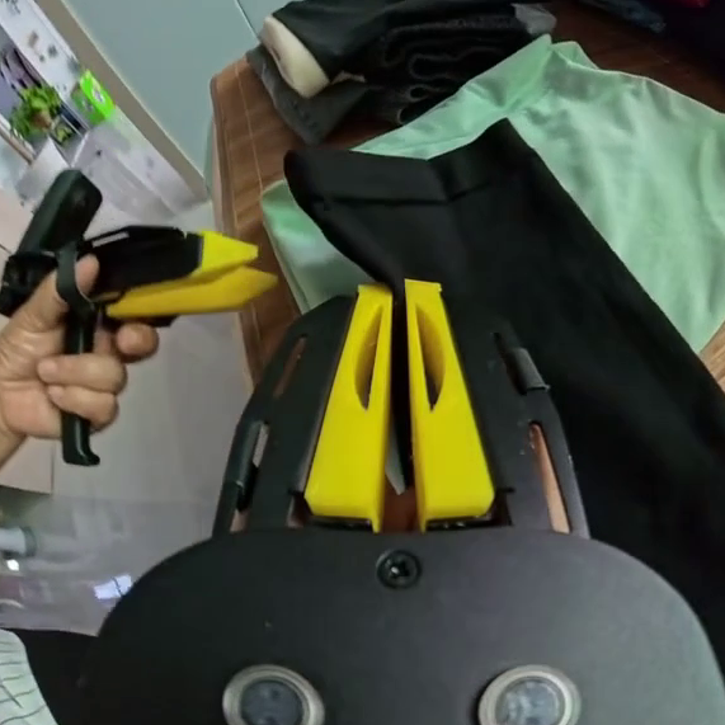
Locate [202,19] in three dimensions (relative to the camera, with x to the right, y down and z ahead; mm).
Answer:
(-641, -1187, 821)

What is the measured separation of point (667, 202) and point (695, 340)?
151mm

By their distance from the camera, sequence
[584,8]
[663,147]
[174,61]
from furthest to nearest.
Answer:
[174,61] > [584,8] > [663,147]

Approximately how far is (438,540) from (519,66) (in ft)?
1.610

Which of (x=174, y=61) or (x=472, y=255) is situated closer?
(x=472, y=255)

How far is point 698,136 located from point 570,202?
0.237 m

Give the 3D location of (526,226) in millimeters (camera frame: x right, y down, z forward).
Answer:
(145, -118, 274)

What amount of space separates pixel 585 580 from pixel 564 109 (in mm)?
471

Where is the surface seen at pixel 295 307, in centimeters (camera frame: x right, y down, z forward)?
(-6.9, -5.4, 35.5)

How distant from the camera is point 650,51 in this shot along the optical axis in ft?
0.997

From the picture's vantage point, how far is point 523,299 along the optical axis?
266mm

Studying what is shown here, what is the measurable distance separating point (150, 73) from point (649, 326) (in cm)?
163.2

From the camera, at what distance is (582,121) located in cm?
29.2

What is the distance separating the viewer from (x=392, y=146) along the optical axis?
337 millimetres

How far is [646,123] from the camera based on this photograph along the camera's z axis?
0.261 metres

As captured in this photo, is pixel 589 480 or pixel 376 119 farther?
pixel 376 119

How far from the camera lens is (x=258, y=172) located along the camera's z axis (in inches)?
17.43

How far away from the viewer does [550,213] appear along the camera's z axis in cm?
26.4

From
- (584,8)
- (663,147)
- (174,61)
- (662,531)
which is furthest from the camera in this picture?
(174,61)

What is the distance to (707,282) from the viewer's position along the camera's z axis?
0.219 meters

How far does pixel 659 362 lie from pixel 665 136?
28.7cm

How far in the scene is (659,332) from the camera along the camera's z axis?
8.44 inches

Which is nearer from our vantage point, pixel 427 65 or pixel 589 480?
pixel 589 480
